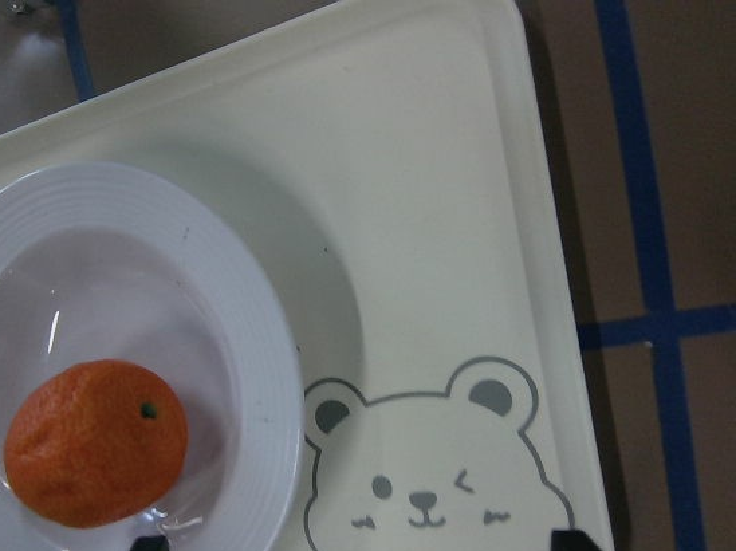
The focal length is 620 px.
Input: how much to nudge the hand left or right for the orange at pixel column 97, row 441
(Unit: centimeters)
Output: Just about 9.9 centimeters left.
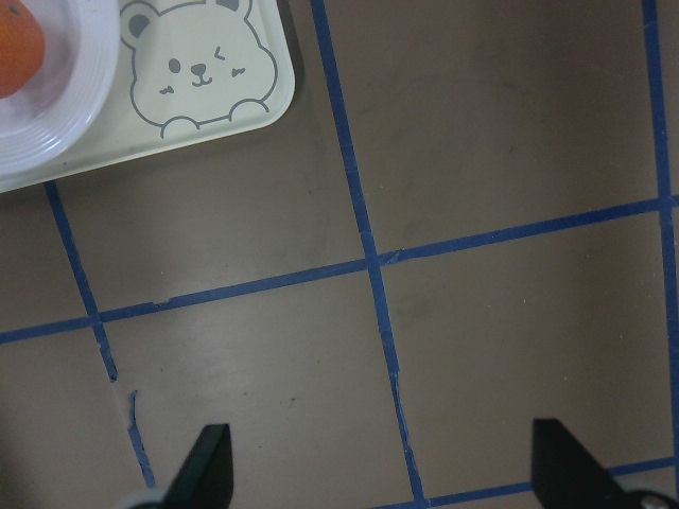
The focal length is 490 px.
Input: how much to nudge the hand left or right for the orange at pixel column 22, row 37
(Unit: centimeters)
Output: Just about 22.7 centimeters left.
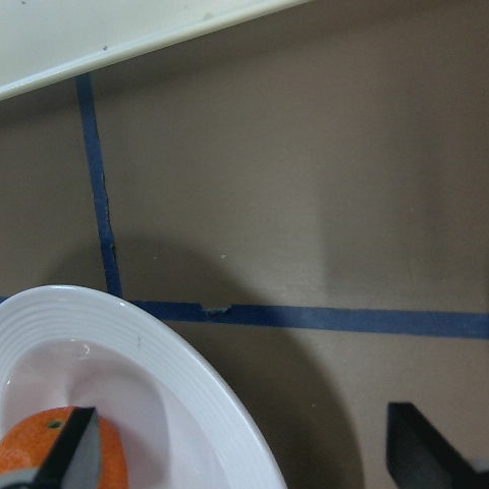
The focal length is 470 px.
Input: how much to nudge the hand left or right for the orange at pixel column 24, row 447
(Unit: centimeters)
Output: Just about 9.9 centimeters left.
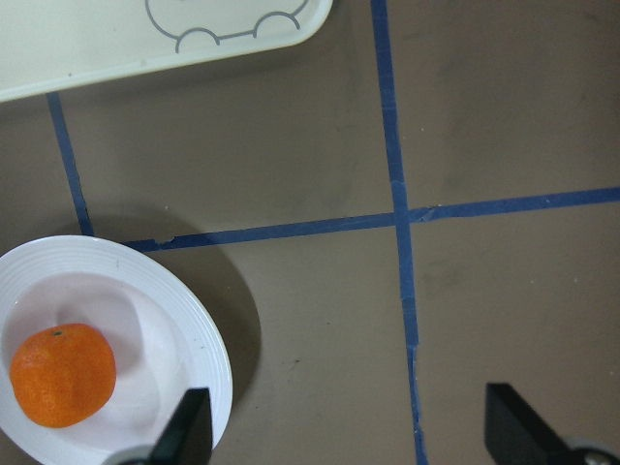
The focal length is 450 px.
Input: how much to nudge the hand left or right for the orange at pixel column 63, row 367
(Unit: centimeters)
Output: Just about 19.0 centimeters left.
